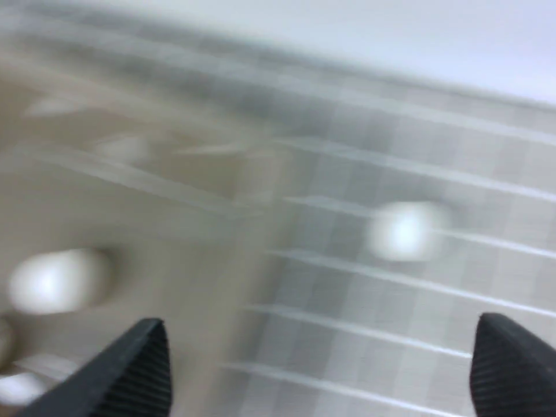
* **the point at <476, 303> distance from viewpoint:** 35 cm
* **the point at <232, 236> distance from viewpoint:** 37 cm
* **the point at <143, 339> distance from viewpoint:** 10 cm
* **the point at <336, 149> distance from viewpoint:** 38 cm
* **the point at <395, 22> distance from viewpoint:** 34 cm
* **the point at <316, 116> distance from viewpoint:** 39 cm
